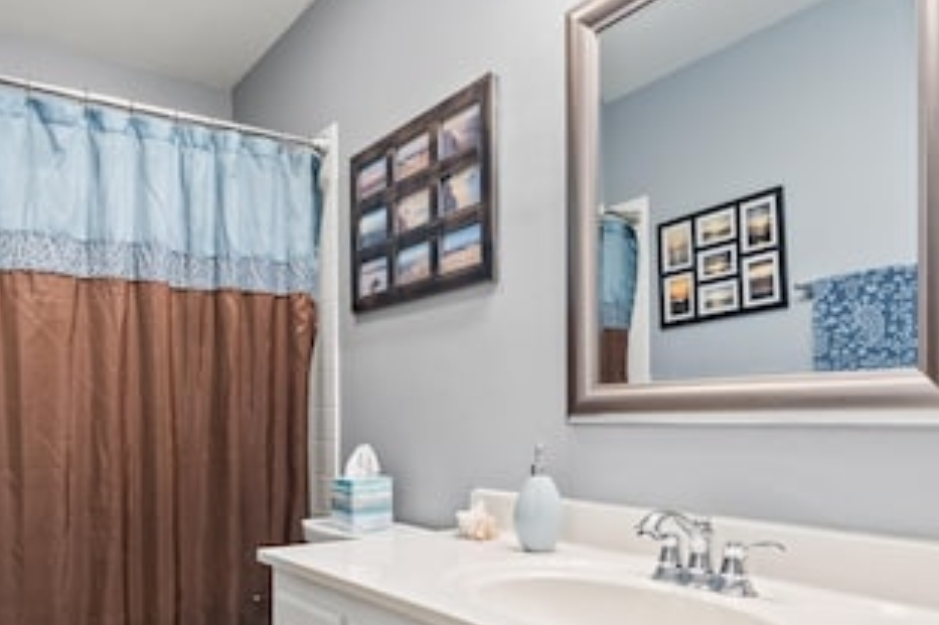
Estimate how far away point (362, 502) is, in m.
1.918
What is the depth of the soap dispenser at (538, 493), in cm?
135.6
